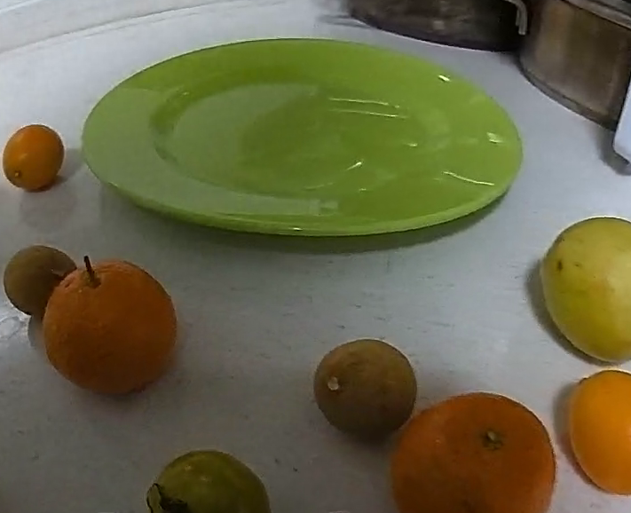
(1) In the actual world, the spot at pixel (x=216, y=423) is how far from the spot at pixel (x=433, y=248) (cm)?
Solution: 11.6 cm.
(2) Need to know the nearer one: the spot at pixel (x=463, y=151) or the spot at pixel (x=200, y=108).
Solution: The spot at pixel (x=463, y=151).
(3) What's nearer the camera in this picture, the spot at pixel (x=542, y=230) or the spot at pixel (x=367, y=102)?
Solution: The spot at pixel (x=542, y=230).
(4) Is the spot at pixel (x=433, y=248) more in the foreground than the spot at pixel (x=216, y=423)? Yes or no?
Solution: No.
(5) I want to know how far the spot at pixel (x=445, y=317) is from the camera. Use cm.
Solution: 19.3 cm.
